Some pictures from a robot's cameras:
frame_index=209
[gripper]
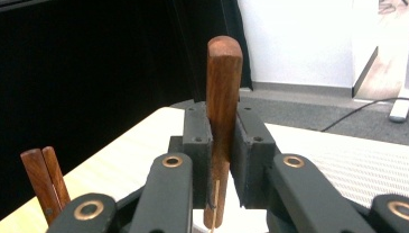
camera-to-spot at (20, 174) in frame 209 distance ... 1.030m
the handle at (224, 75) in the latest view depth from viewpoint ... 0.084m
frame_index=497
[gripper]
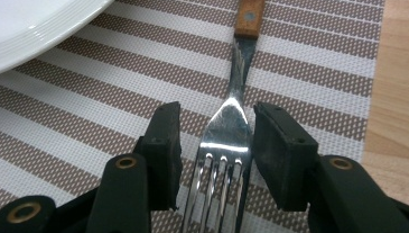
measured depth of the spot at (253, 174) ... 0.093m
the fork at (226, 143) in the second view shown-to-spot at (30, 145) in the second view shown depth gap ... 0.024m
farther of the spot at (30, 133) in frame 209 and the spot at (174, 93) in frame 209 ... the spot at (174, 93) in frame 209
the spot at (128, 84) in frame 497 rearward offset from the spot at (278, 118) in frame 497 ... 0.050m
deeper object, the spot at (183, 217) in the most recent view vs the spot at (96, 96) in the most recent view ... the spot at (96, 96) in the most recent view
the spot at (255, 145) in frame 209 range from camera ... 0.078m
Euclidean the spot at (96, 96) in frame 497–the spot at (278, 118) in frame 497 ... 0.095m
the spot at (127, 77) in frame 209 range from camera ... 1.374m
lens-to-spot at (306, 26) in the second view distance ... 0.134m
